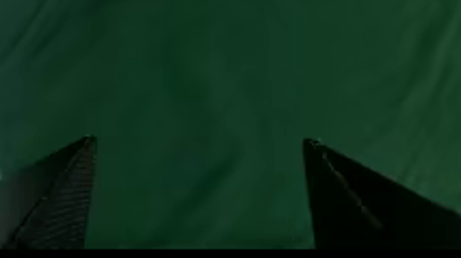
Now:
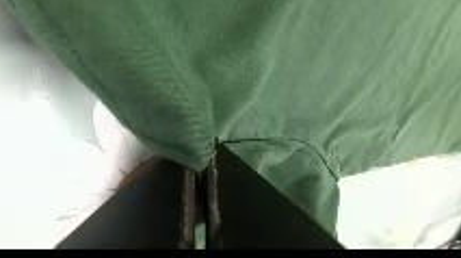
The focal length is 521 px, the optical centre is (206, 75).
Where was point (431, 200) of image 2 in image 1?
out of view
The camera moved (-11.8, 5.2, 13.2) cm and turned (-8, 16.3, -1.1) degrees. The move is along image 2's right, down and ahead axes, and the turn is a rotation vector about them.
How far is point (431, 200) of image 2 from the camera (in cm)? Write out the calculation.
In image 1: out of view, so can't triangulate
Depth by eye: about 55.4 cm
